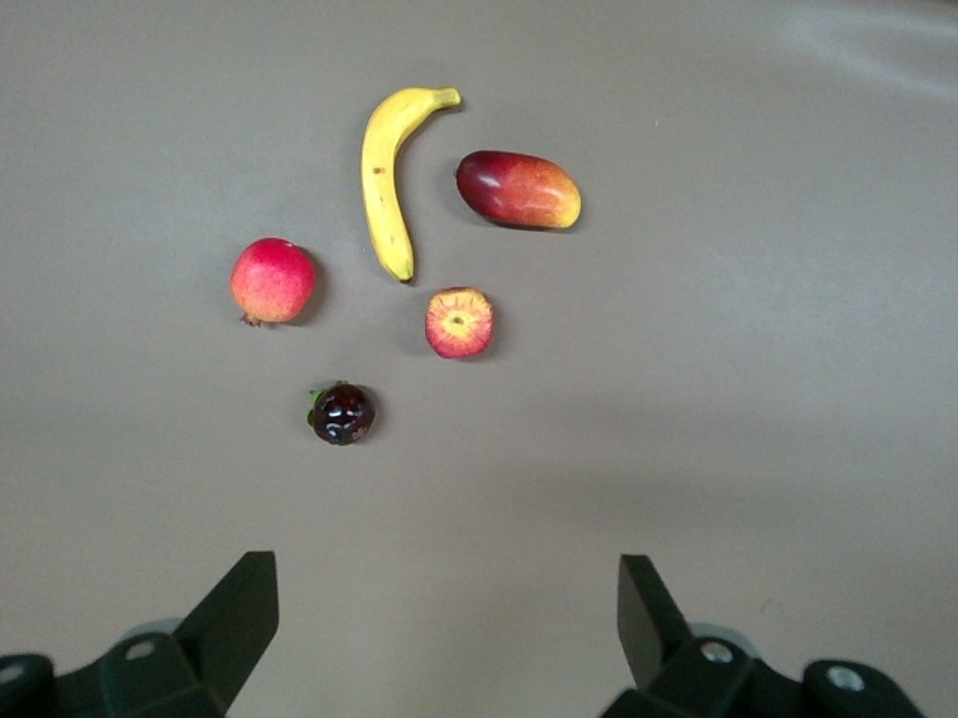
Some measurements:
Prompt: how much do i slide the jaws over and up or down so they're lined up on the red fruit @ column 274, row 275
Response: left 180 mm, up 111 mm

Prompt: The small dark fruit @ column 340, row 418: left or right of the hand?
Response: left

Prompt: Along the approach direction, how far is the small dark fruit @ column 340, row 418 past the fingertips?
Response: 391 mm

